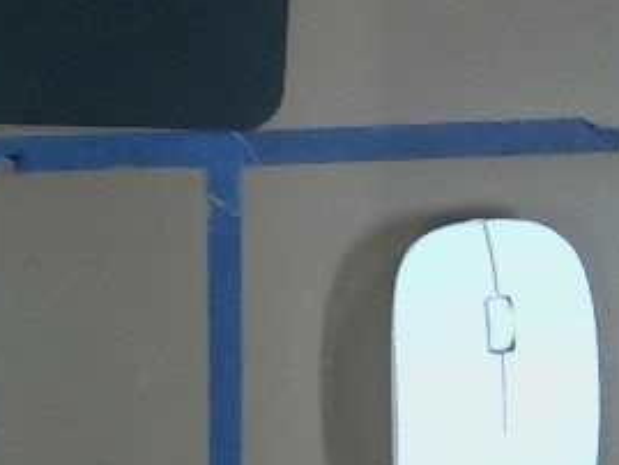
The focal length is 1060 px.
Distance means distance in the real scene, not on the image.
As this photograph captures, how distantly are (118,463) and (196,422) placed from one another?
0.086 ft

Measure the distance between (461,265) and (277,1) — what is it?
0.087 m

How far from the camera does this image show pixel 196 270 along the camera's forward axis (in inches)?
11.79

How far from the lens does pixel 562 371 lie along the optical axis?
30.4 centimetres

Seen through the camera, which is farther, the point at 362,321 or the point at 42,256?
the point at 362,321

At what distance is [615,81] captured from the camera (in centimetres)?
31.5

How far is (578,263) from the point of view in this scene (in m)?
0.306

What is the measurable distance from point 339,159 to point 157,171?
5.1cm

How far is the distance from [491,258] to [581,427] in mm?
54

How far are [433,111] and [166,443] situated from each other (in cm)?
12.1

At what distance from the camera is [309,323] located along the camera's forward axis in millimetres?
310

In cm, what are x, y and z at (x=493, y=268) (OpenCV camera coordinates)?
(5.0, 1.0, 30.0)

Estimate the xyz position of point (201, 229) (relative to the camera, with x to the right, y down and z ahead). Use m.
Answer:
(-0.030, -0.001, 0.298)

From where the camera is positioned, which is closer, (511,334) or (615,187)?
(511,334)

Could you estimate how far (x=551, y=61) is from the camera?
0.310 metres

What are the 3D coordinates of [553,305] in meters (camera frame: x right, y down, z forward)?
(0.066, 0.020, 0.302)

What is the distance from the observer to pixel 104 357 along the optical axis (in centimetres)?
29.8

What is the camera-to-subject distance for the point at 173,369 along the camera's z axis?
0.995ft

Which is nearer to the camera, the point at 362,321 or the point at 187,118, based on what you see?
the point at 187,118

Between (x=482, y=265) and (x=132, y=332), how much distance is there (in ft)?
0.324

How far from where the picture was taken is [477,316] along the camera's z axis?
0.977ft
